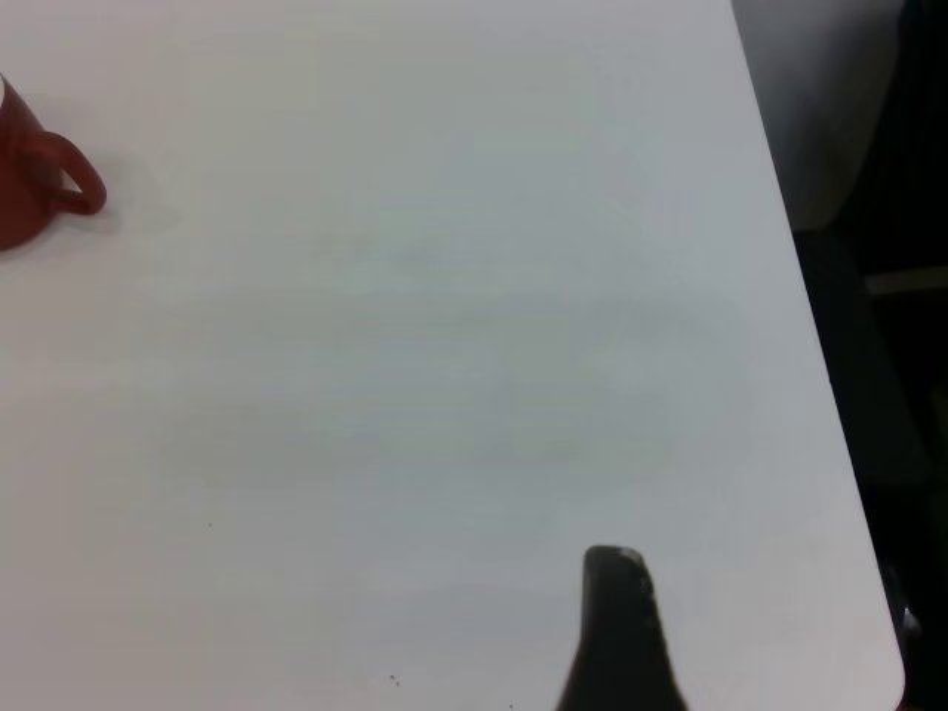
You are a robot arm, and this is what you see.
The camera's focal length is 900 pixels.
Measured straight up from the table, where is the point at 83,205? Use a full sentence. The point at 83,205 is 2.2 cm above the table.
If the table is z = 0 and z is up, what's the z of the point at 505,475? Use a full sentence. Measured up from the table, the point at 505,475 is at 0.0 cm.
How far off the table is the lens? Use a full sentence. The lens's height over the table is 46.9 cm.
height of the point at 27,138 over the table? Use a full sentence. Measured up from the table, the point at 27,138 is at 8.5 cm.
